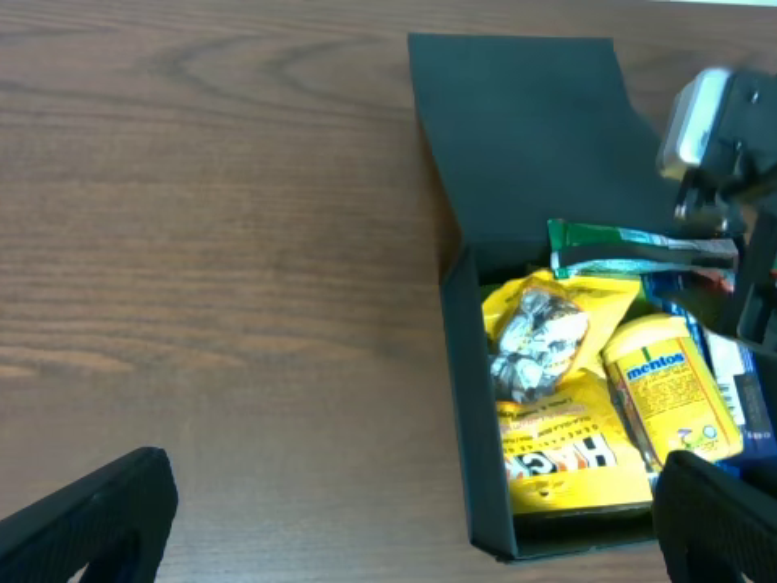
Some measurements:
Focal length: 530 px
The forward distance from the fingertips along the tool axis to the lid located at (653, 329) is 22 centimetres.
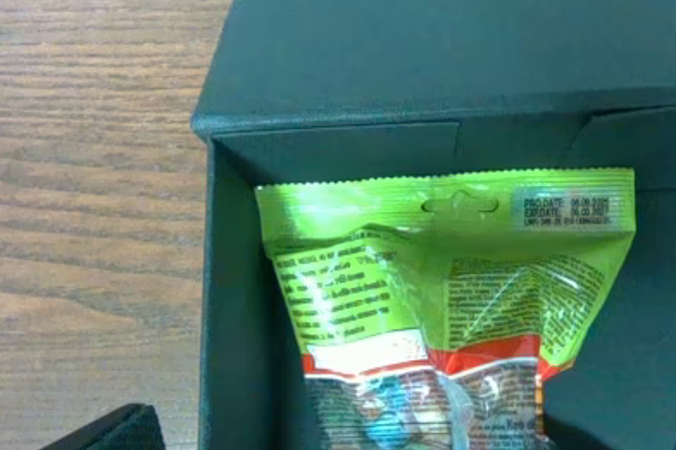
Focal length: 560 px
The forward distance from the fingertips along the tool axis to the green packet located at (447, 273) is 10 centimetres.
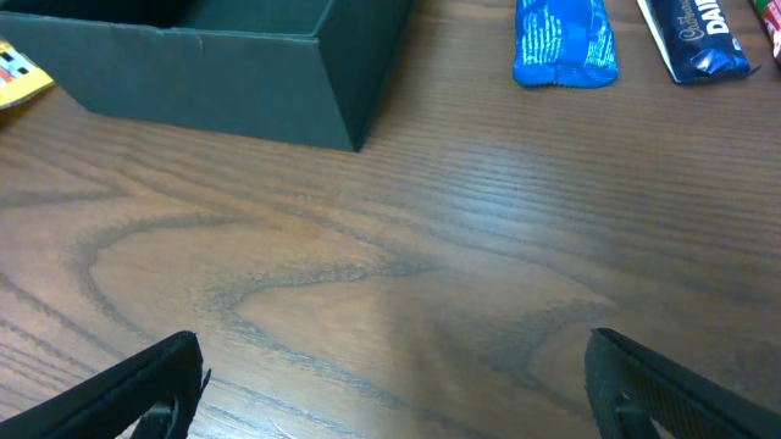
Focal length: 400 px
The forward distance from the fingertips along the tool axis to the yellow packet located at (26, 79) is 24 centimetres.
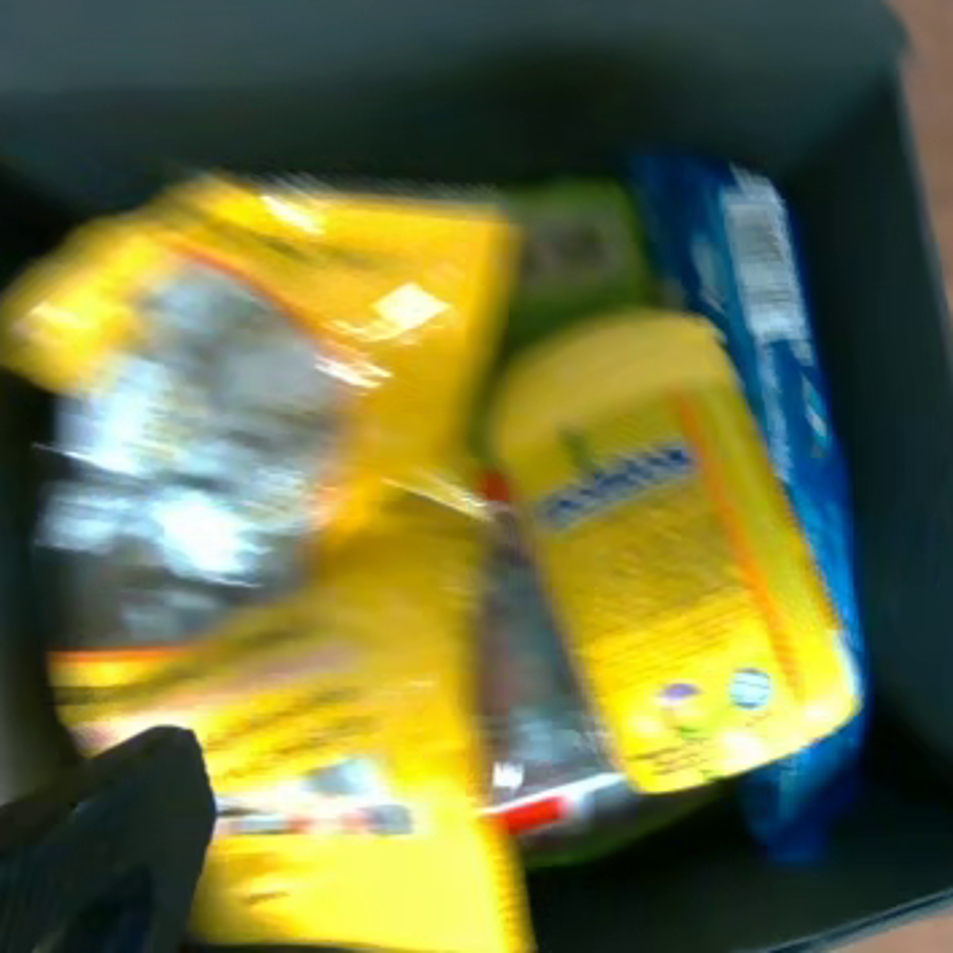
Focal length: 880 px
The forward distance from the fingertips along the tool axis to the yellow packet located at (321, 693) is 5 centimetres.
